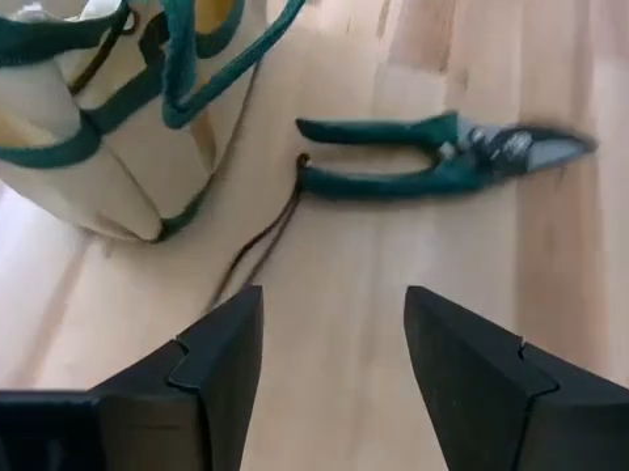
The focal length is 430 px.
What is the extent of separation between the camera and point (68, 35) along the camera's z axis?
0.107 metres

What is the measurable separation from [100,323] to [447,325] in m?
0.192

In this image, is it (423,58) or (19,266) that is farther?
(423,58)

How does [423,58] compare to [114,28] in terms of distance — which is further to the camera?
[423,58]

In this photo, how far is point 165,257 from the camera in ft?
0.748

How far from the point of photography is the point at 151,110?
0.143 m

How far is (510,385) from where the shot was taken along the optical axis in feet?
0.208

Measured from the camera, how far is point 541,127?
0.260m

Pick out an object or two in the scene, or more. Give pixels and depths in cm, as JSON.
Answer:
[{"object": "shears", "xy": [434, 149], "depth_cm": 24.9}, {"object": "bag wall", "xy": [71, 144], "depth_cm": 12.9}]

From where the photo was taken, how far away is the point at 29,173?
0.451 ft

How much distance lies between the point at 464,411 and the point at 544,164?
0.710ft

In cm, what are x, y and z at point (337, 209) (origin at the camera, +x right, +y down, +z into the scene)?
(1.3, -1.4, 24.0)

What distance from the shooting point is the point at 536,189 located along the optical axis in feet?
0.808

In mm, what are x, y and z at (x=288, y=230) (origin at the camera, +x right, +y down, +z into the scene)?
(-14, -2, 235)

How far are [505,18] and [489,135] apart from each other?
0.335 feet

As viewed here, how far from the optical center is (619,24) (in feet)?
0.964

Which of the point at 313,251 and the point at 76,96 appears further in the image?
the point at 313,251
